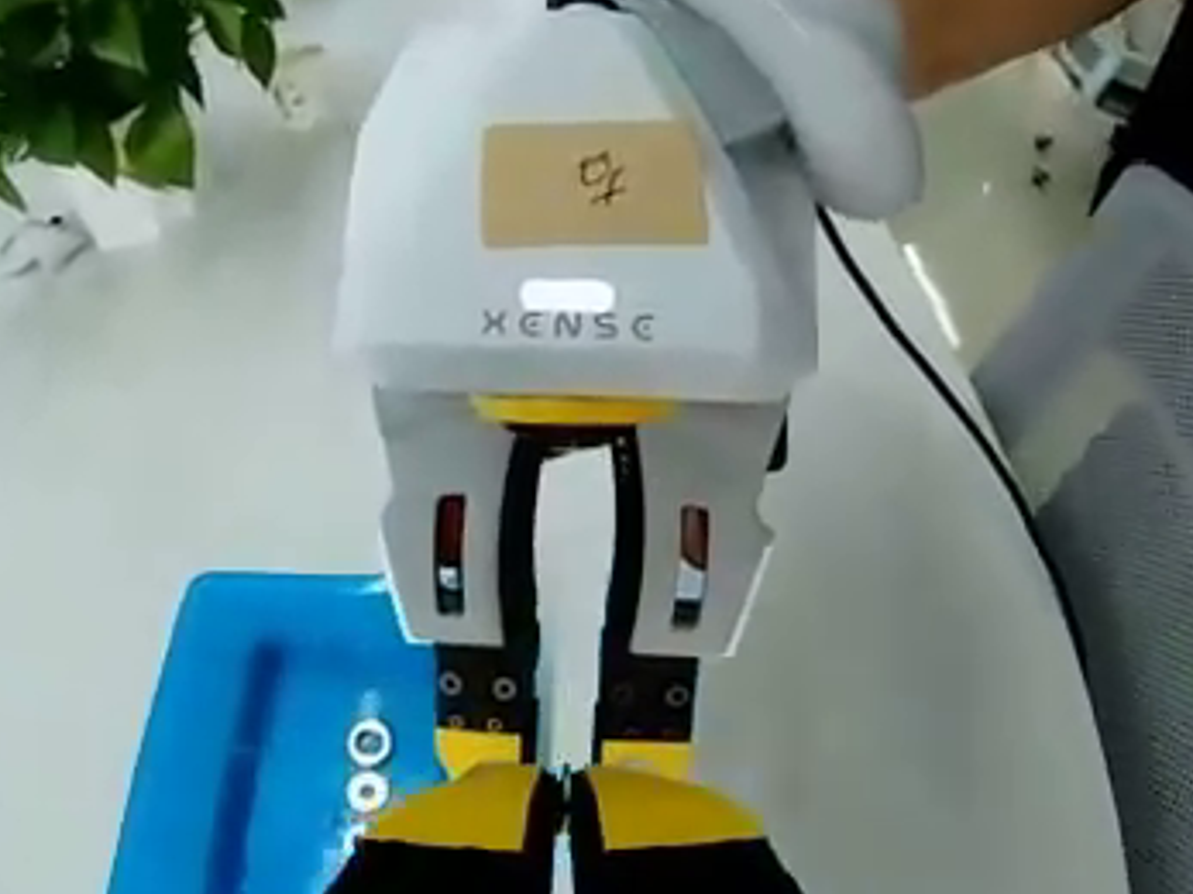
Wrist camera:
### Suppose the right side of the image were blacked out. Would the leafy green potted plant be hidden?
no

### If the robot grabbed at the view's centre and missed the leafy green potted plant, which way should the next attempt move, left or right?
left

